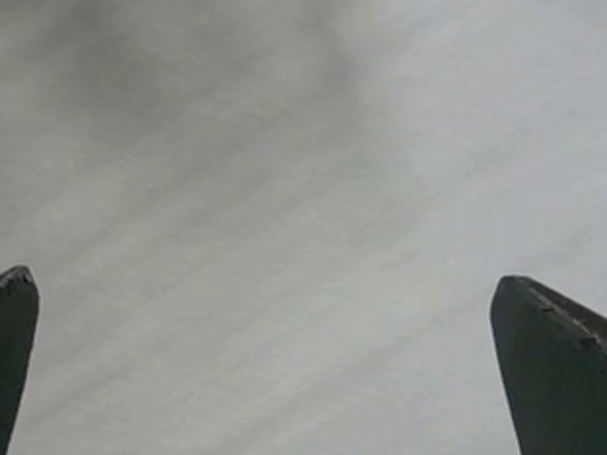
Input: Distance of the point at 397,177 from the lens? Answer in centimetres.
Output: 23
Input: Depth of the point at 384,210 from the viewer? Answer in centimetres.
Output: 23
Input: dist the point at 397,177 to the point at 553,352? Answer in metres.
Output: 0.12
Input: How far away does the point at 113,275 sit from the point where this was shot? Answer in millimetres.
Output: 230
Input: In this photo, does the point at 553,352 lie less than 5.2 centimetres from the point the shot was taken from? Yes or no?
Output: no
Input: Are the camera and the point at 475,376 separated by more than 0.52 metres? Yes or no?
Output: no
